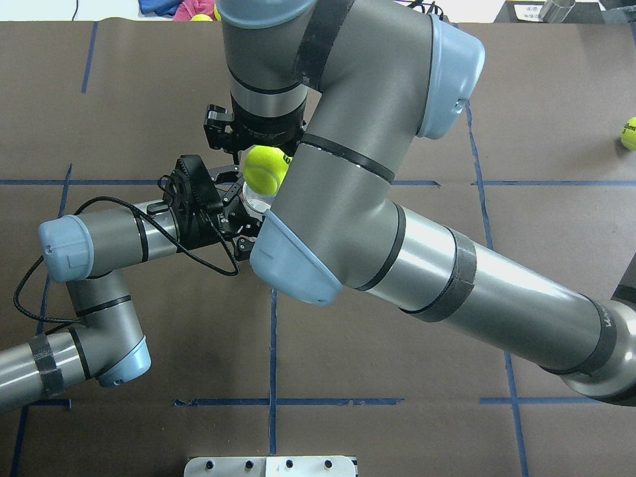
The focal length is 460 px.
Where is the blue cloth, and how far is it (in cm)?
(167, 8), 117.2 cm
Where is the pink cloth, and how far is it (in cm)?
(189, 8), 115.9 cm
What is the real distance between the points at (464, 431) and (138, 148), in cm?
78.3
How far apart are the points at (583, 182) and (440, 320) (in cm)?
71.6
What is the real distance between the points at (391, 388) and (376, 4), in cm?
62.0
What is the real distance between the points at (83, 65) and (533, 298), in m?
0.973
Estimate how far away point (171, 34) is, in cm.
102.7
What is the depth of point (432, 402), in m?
0.759
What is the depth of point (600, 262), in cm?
84.6
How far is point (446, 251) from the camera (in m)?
0.349
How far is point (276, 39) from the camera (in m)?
0.322
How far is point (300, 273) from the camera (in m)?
0.323
